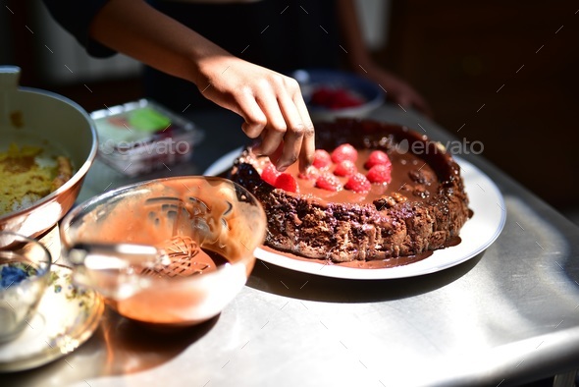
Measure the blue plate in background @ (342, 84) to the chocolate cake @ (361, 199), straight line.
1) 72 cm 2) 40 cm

2

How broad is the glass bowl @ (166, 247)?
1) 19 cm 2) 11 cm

1

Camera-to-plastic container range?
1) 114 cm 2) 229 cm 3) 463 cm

1

